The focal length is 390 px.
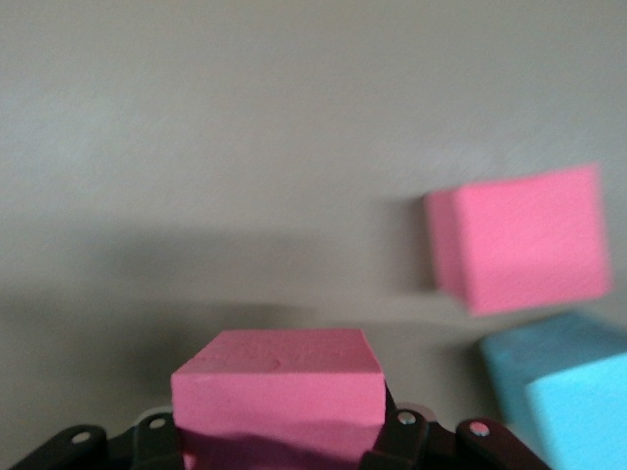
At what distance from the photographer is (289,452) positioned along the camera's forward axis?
0.110m

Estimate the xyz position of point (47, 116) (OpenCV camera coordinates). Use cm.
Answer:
(-16.6, -7.4, 24.2)

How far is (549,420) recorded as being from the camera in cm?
17.6

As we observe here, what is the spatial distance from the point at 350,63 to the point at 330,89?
19mm

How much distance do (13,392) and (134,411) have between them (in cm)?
8.3

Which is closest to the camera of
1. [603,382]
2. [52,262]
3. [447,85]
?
[603,382]

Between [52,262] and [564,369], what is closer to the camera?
[564,369]

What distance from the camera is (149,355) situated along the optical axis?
246 millimetres

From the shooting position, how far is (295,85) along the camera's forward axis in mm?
231

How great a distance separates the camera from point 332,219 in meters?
0.234

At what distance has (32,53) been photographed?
24.0 centimetres

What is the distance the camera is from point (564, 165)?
0.225m

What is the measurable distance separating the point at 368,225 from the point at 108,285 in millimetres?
168

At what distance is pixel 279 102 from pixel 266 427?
18.2 cm

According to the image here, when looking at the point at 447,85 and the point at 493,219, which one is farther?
the point at 447,85

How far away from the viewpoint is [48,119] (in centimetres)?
24.2

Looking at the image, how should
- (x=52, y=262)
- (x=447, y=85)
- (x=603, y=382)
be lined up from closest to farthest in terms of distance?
1. (x=603, y=382)
2. (x=447, y=85)
3. (x=52, y=262)

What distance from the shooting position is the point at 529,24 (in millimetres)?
221

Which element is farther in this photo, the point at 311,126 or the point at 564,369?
the point at 311,126

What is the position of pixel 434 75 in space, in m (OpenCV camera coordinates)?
(0.071, -0.094, 0.226)

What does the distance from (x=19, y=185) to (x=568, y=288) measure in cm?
31.9

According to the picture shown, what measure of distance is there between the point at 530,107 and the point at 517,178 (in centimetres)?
4.2

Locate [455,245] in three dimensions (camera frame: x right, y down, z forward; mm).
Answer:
(71, 5, 192)
